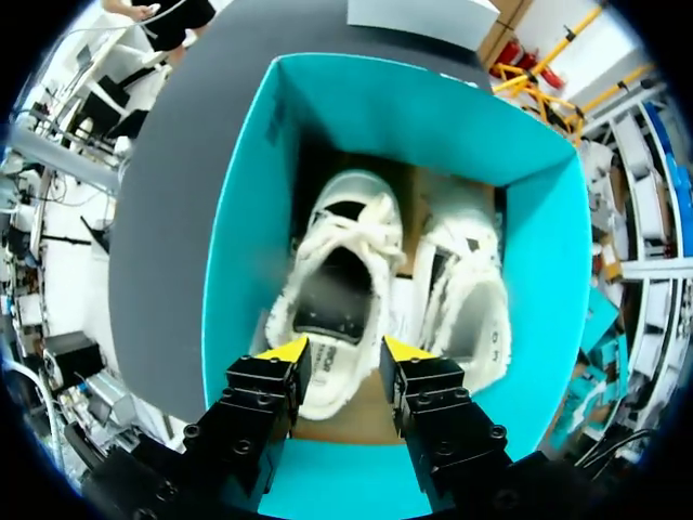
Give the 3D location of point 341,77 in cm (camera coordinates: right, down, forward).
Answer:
(-0.3, -13.2, 13.2)

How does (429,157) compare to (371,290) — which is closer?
(371,290)

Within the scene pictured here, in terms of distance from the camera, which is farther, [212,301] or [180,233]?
[180,233]

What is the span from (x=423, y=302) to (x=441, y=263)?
4.6 centimetres

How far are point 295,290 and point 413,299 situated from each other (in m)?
0.155

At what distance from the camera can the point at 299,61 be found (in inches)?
4.56

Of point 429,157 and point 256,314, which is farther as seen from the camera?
point 429,157

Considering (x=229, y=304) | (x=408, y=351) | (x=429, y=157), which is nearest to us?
(x=408, y=351)

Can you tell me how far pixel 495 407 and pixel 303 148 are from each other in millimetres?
383

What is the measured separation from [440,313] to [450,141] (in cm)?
16.5

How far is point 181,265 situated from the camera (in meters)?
0.253

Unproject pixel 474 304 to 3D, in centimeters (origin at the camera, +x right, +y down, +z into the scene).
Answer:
(12.0, 4.6, 18.7)

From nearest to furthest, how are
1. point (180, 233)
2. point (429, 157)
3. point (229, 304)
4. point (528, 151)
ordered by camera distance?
point (229, 304) → point (528, 151) → point (429, 157) → point (180, 233)

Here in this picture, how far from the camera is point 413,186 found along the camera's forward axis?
261mm

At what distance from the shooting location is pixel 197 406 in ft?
0.791

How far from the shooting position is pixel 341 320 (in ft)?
0.573

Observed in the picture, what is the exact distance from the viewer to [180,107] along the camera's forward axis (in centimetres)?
26.6

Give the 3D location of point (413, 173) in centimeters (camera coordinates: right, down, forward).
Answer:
(8.2, -10.0, 26.1)

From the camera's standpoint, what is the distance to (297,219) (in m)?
0.243

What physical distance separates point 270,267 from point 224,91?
0.327 metres

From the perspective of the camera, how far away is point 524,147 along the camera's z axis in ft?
0.513

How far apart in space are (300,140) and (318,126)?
3.7 cm

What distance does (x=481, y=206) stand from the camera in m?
0.260
